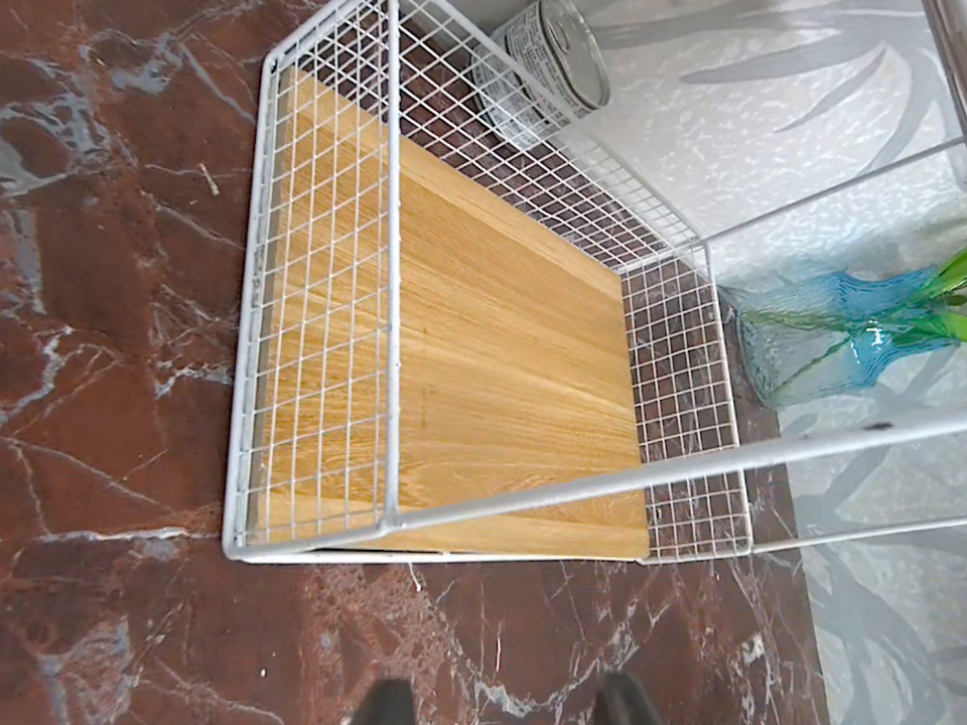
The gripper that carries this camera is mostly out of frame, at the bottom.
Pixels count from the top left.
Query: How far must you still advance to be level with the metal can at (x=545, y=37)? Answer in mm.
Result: ~368 millimeters
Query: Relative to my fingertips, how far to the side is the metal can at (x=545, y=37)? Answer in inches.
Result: 1.0 inches to the right
